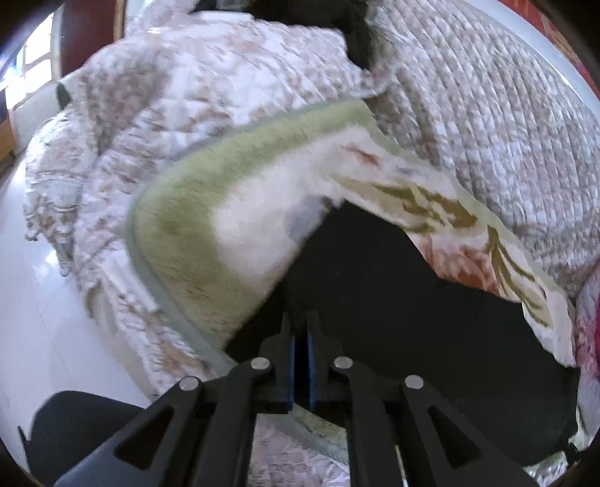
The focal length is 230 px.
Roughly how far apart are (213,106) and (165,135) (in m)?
0.053

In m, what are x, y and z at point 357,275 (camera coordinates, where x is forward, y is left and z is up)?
(0.180, -0.049, -0.014)

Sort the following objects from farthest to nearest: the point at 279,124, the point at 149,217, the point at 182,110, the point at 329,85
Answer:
1. the point at 329,85
2. the point at 279,124
3. the point at 182,110
4. the point at 149,217

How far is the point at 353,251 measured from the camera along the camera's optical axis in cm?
19.0

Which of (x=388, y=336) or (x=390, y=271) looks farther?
(x=390, y=271)

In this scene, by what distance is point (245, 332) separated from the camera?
139mm

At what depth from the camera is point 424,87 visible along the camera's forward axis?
1.043 ft

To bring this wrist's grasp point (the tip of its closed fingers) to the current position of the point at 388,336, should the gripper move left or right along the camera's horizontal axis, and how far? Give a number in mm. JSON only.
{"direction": "right", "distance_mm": 72}

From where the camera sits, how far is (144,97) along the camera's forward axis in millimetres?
138

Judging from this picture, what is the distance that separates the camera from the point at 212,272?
0.499 ft

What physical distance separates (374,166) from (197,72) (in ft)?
0.801

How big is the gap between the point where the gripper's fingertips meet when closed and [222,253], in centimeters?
7.2

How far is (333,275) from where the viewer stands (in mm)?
176

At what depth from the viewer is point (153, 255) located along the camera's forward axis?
0.135 metres

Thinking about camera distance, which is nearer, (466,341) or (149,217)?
(149,217)

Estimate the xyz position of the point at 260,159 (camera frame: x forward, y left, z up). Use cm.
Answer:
(19.4, 3.3, 8.9)

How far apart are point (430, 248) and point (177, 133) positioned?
30.5 cm

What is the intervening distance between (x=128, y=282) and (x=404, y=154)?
1.501ft

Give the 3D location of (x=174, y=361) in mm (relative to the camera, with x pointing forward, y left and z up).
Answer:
(128, 83, -70)

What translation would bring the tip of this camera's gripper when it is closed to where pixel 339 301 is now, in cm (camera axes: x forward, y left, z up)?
(3.5, -3.2, 0.2)

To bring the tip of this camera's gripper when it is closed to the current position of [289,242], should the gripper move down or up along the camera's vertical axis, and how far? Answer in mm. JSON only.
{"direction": "up", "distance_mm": 47}

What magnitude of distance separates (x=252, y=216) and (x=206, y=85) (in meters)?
0.136

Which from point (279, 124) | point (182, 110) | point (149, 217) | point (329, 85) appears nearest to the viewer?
point (149, 217)

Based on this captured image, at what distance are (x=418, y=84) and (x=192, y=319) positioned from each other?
53.2 cm

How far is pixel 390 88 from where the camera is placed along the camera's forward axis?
0.348m

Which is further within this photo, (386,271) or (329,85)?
(329,85)

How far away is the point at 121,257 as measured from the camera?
14.6 cm
